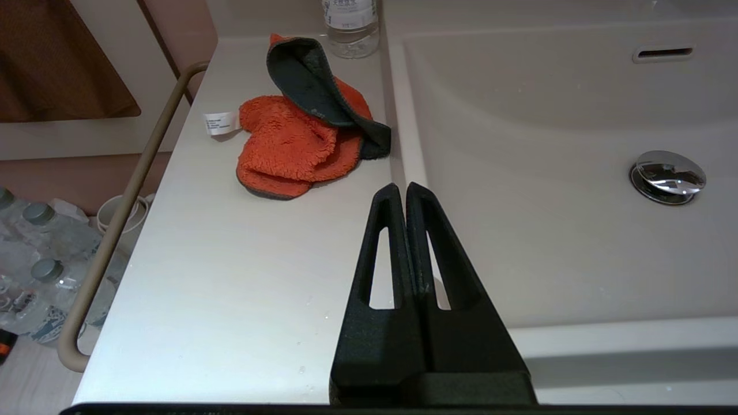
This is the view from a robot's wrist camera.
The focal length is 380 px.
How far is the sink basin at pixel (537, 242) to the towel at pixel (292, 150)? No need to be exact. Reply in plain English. Straight-line distance, the sink basin at pixel (537, 242) to the towel at pixel (292, 150): 24 cm.
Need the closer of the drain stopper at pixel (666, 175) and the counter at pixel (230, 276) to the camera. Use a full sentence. Of the counter at pixel (230, 276) and the drain stopper at pixel (666, 175), the one nearer the lens is the counter.
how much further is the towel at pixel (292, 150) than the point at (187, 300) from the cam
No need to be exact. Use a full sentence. The distance from the camera to the towel at pixel (292, 150) exceeds that to the point at (187, 300) by 4 cm.
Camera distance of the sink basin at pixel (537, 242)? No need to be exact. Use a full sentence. From the lens, the sink basin at pixel (537, 242) is about 36 cm away.
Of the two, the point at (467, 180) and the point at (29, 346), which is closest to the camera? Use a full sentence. The point at (467, 180) and the point at (29, 346) differ in depth, and the closer of them is the point at (467, 180).
